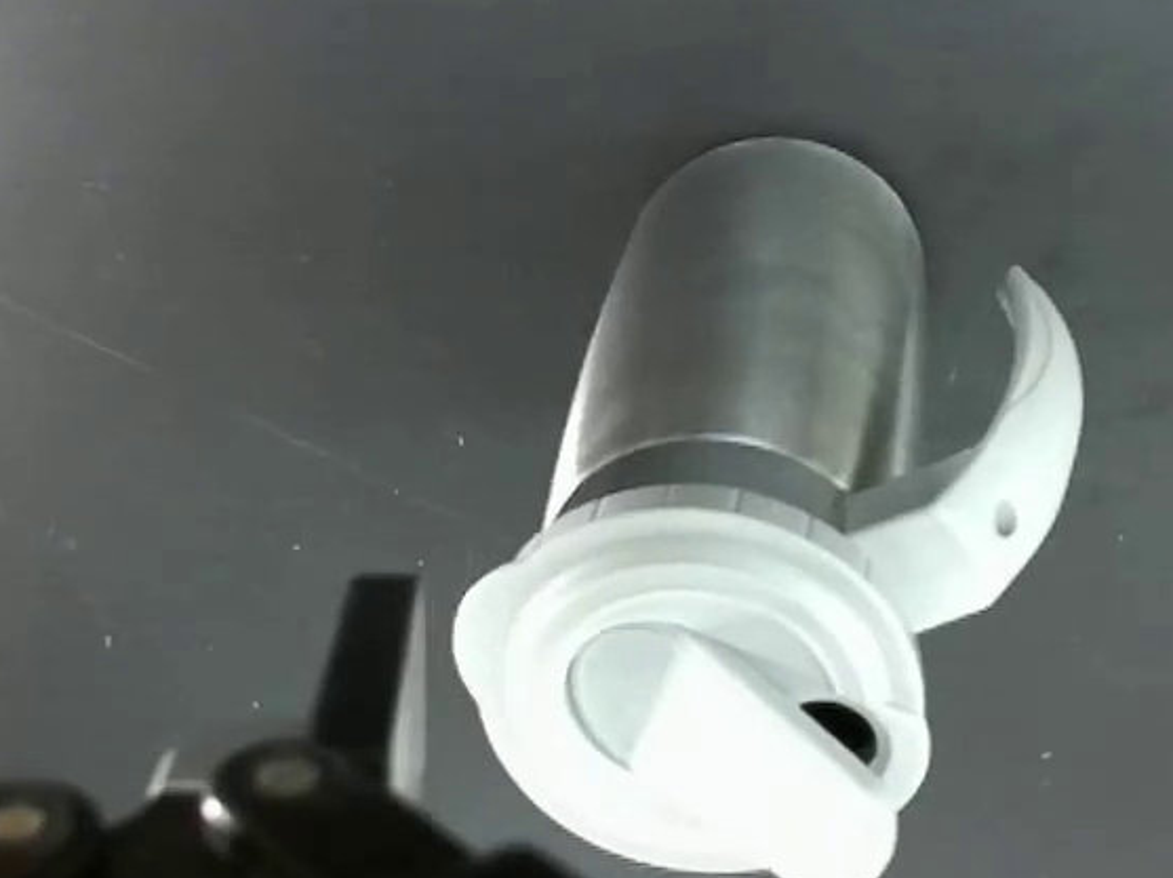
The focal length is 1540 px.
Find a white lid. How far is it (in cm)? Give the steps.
Location: (687, 615)
Edges: (457, 624), (926, 730)
Size in the image = √((926 − 457)² + (730 − 624)²) = 481 px
Real size ≈ 9.5 cm
Depth = focal length × real size / size in the image = 1540 × 9.5 / 481 = 30.4 cm
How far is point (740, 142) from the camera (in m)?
0.485
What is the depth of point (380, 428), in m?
0.564
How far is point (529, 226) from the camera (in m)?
0.514
